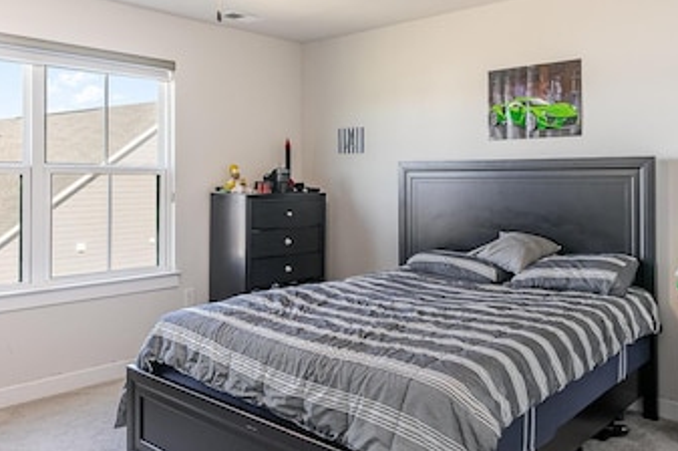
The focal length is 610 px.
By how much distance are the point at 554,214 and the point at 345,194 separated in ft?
6.14

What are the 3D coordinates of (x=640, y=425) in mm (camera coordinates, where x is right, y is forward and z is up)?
(1676, 3547, -1097)

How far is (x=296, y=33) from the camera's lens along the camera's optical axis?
5.05 m

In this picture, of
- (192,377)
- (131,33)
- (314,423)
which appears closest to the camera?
(314,423)

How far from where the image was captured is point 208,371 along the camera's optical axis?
264cm

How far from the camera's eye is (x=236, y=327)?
268 centimetres

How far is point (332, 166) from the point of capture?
209 inches

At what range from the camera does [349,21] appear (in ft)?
15.3

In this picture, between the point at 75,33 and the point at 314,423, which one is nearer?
the point at 314,423

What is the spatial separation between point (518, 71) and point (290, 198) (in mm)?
1928

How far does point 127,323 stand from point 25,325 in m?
0.71

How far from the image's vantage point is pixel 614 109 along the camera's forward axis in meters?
3.74

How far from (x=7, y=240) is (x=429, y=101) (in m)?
3.07

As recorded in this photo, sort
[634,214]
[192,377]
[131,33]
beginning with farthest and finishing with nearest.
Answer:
[131,33] → [634,214] → [192,377]

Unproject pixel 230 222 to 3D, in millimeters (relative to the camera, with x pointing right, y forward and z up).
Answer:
(-828, 4655, 38)

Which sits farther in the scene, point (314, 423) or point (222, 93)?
point (222, 93)

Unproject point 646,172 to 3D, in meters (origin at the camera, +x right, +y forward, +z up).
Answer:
(1.78, 3.55, 0.32)

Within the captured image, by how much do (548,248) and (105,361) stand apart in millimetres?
3056

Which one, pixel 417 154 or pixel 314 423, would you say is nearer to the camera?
pixel 314 423

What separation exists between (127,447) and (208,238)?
6.76 feet

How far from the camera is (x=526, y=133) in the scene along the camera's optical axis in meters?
4.12

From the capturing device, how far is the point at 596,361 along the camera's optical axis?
277 cm

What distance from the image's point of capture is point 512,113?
416 centimetres
